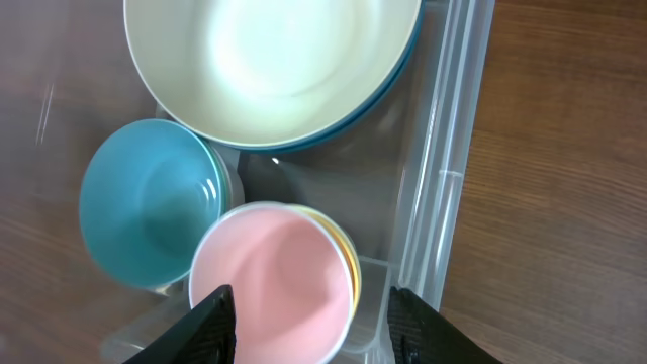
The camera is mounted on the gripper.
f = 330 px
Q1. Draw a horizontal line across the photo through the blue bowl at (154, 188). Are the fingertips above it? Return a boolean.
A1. False

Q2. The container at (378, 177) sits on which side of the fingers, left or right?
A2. right

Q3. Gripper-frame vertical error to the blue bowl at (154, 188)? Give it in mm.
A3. down by 48

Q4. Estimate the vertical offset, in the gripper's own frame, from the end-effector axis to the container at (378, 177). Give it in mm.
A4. down by 36

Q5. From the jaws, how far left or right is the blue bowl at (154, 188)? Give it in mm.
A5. left by 140

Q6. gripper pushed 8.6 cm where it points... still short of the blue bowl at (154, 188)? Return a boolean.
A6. True

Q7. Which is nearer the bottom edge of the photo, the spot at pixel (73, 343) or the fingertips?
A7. The spot at pixel (73, 343)

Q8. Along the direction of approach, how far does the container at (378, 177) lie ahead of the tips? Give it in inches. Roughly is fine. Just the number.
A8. 7

